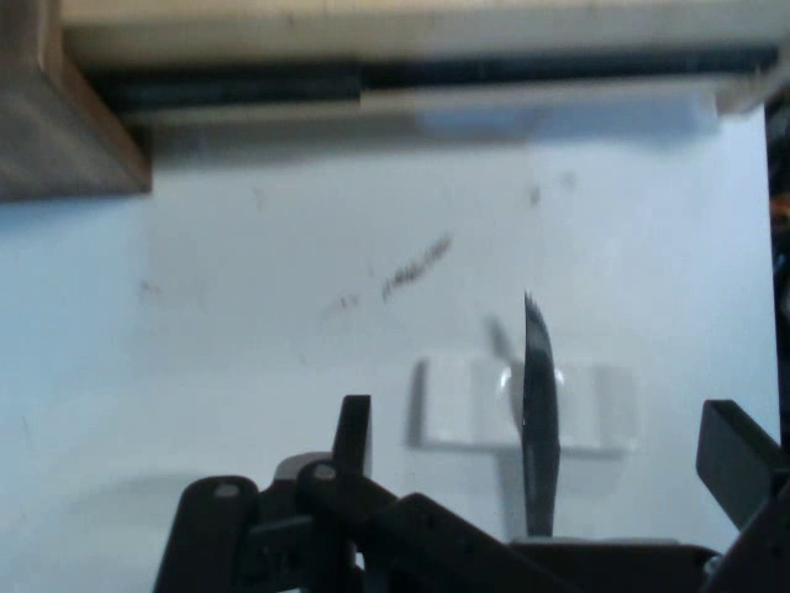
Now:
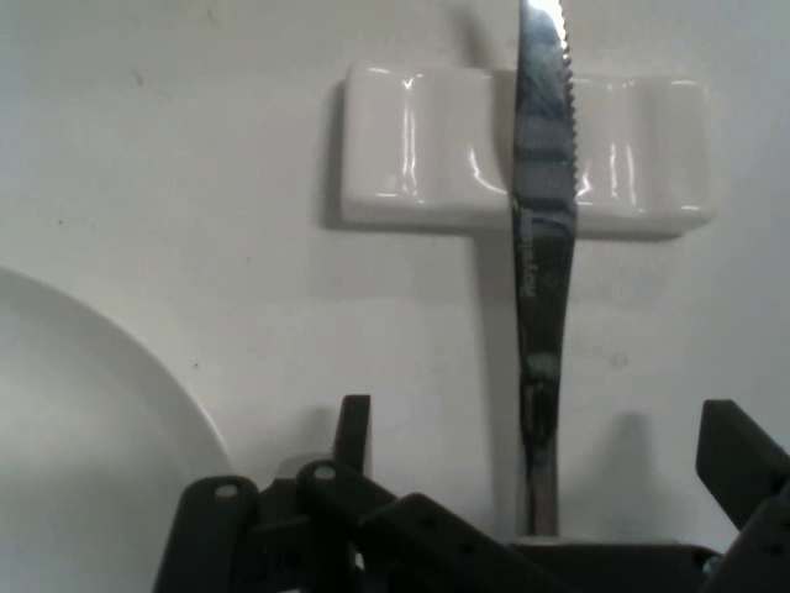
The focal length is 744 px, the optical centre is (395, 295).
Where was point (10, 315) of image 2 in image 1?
hidden
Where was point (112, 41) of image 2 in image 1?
[289, 335]
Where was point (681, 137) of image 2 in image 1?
[621, 400]
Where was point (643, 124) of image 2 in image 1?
[598, 391]
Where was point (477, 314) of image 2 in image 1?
[501, 503]
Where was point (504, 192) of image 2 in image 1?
[517, 431]
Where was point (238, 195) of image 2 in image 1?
hidden
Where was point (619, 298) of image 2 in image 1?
[588, 494]
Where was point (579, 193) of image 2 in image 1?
[562, 432]
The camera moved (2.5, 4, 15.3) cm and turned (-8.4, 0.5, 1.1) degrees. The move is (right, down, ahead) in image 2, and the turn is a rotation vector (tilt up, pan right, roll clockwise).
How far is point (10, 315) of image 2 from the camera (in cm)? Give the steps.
Same point in image 1: hidden, so can't triangulate
Estimated depth ≈ 19.5 cm
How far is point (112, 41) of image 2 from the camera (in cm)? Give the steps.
Same point in image 1: (289, 335)
Lens distortion: small
With the camera's turn undone = (289, 335) rotated by (8.4, -0.5, -1.1) degrees = (282, 228)
Shift in y = 228 - 41 = 187 px
Pixels from centre = 228 - 295 = -67 px
Depth = (focal length × move down - pixels from centre × move ahead) / shift = (744 × 4 - (-67) × 15.3) / 187 = (2976 - (-1025.1)) / 187 = 4001.1 / 187 = 21.4 cm
